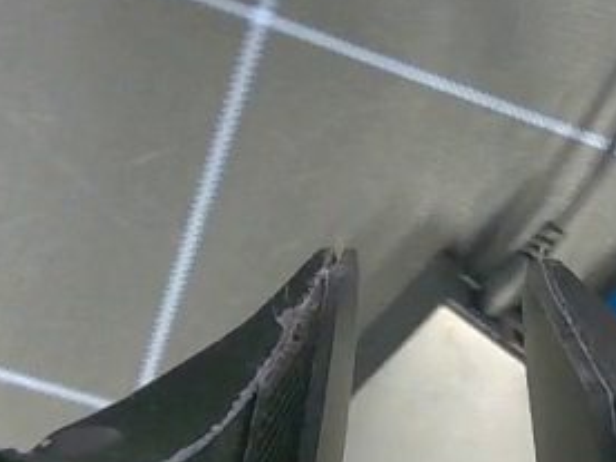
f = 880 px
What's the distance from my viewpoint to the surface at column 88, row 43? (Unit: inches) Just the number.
7.8
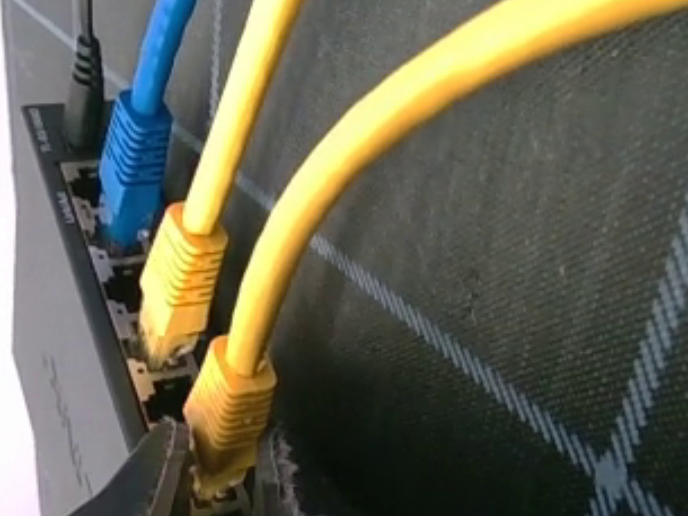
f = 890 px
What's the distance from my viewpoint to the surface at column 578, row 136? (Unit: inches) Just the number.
3.4
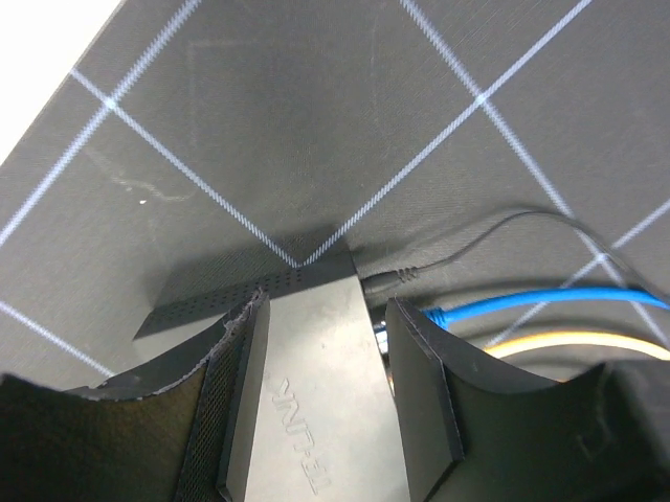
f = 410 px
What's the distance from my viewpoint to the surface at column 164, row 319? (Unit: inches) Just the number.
7.2
